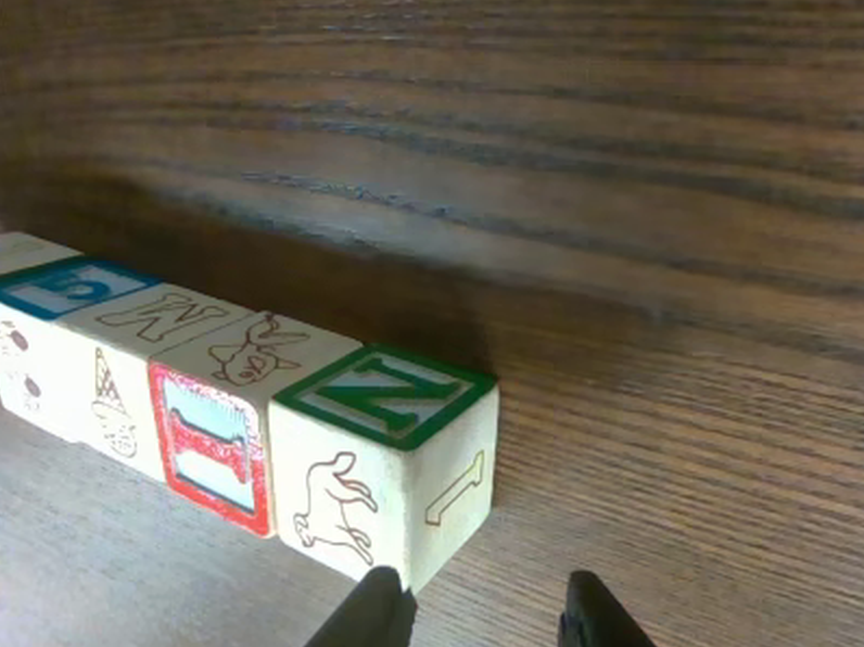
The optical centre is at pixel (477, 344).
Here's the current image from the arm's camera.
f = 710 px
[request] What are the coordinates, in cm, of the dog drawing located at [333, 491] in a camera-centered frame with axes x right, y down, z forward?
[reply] (-2.4, 2.4, 11.8)
